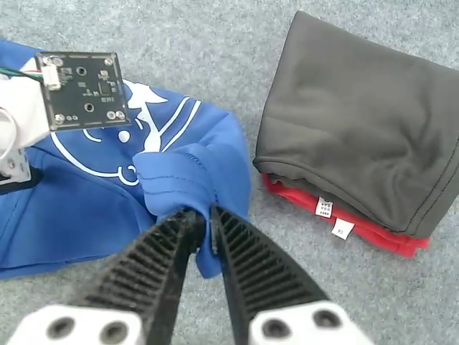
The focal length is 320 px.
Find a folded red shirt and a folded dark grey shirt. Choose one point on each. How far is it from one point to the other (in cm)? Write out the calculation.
Folded red shirt: pixel (373, 233), depth: about 28.7 cm
Folded dark grey shirt: pixel (358, 129), depth: about 26.2 cm
Gap across the image: about 9.2 cm
Depth gap = 28.7 - 26.2 = 2.5 cm
Total distance = sqrt(gap across the image^2 + depth gap^2) = sqrt(9.2^2 + 2.5^2) = 9.5 cm
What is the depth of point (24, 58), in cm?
26.5
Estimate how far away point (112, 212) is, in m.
0.250
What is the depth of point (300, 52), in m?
0.276
